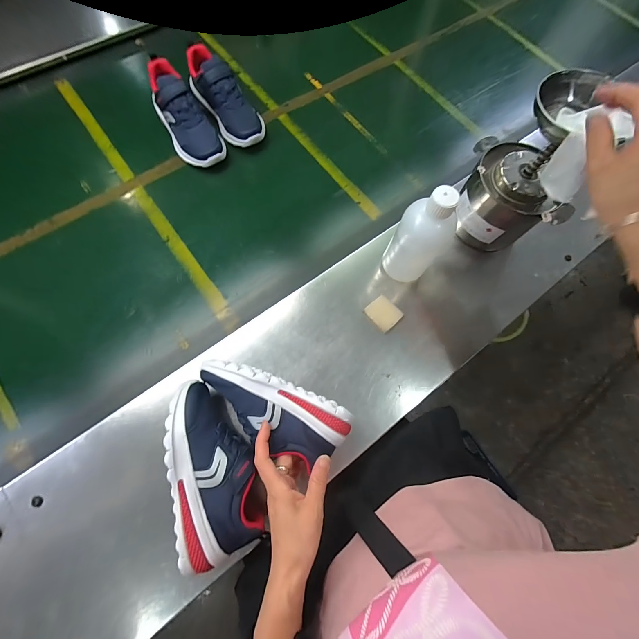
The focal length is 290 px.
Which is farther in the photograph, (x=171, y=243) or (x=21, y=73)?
(x=21, y=73)

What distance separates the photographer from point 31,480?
401 millimetres

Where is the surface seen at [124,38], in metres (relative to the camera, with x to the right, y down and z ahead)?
(-0.479, -0.688, 0.719)

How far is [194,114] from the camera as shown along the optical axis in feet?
1.85

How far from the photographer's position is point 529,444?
1.16 m

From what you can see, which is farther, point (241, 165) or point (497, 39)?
point (497, 39)

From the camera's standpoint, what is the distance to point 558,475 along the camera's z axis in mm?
1218

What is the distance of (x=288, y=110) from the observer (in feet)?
2.21

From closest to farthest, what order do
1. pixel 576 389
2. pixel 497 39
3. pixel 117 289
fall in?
pixel 117 289, pixel 497 39, pixel 576 389

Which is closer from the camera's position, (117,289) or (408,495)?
(408,495)

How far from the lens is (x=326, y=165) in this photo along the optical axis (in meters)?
0.62

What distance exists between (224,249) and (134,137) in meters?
0.40

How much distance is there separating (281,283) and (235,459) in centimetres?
30.2

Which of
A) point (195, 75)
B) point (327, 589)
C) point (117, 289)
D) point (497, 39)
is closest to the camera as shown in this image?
point (327, 589)

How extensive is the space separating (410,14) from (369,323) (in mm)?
1494

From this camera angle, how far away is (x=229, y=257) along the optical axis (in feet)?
1.81

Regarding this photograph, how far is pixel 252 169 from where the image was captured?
0.62 metres

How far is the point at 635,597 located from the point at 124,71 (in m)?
1.15

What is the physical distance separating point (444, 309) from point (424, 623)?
1.344 ft

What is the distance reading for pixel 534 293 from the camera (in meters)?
0.53

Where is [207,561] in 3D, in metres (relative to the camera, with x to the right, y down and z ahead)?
(-0.127, 0.273, 0.331)

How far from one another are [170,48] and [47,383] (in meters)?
0.85

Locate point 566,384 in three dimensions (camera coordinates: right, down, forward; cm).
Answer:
(107.0, 28.1, 127.2)
